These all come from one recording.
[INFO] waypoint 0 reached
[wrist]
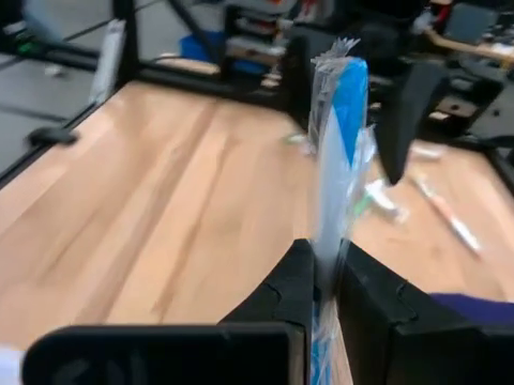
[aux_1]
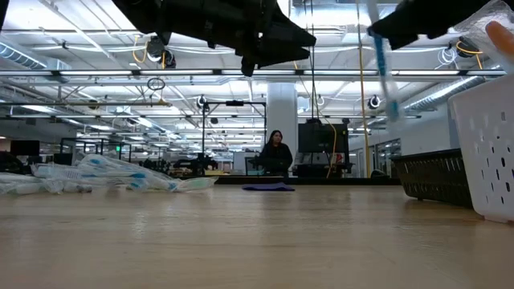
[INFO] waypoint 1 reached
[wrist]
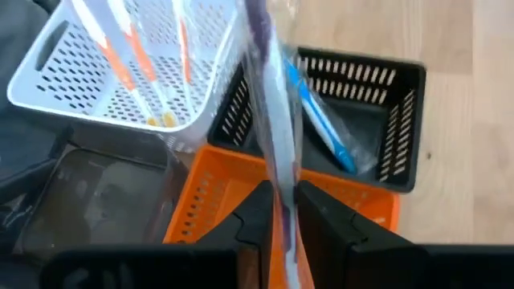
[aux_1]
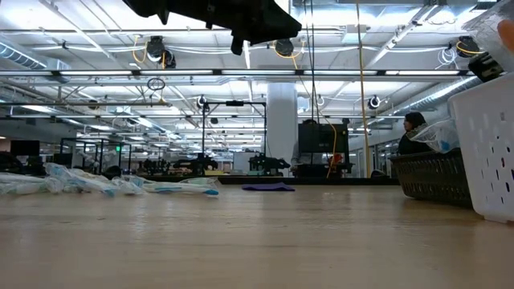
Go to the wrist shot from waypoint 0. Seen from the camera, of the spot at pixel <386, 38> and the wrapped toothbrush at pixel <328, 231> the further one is the spot at pixel <386, 38>.
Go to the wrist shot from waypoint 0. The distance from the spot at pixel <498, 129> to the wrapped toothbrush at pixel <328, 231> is 351 centimeters.
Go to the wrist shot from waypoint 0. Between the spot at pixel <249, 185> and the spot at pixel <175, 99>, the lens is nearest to the spot at pixel <249, 185>.
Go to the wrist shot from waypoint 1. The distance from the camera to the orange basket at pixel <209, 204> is 23 centimeters.
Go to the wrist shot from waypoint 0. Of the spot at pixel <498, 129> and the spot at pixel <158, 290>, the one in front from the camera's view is the spot at pixel <158, 290>.
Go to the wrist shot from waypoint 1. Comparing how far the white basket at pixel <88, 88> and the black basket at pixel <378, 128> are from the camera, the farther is the white basket.
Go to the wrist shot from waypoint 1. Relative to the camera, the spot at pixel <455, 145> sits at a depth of 23 centimeters.
